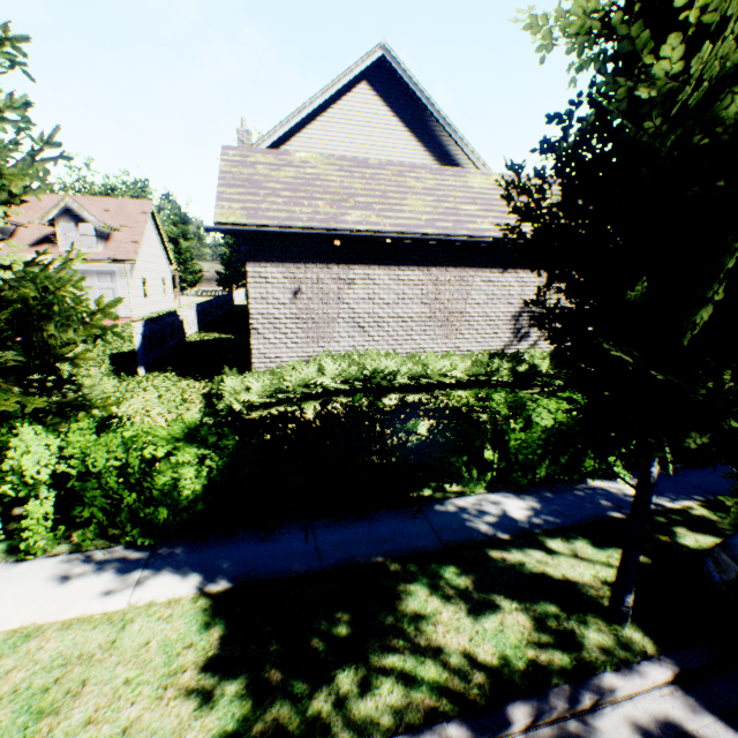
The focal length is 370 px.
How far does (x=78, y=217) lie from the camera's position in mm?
21688

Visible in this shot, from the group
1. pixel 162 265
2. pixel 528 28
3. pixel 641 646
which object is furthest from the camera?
pixel 162 265

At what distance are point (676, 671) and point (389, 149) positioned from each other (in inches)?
679

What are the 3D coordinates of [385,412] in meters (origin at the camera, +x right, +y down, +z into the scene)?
(0.27, 0.70, 5.96)

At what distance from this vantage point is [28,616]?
4.10 meters

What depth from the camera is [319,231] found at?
8094 millimetres

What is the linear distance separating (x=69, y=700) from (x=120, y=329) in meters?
19.0

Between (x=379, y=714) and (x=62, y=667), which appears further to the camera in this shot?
(x=62, y=667)

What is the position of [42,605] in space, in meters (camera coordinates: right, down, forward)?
(-3.75, 2.72, 4.23)

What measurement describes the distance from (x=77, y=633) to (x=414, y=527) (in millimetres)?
4196

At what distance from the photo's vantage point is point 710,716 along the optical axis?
131 inches

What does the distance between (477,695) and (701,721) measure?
1982 mm

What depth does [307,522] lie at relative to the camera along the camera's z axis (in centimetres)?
576

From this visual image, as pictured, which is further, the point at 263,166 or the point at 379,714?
the point at 263,166

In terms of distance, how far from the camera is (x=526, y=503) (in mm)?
6363

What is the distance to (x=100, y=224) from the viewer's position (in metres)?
21.6

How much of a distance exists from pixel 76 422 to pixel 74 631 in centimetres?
274

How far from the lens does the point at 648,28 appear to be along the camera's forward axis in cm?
301

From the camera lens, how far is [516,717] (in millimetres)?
3195

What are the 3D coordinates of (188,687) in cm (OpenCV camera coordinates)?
(-166, 293, 339)

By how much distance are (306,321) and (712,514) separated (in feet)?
27.8

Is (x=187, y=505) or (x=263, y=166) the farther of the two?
(x=263, y=166)

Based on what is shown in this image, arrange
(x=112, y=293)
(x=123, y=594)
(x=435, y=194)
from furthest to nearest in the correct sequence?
(x=112, y=293) → (x=435, y=194) → (x=123, y=594)
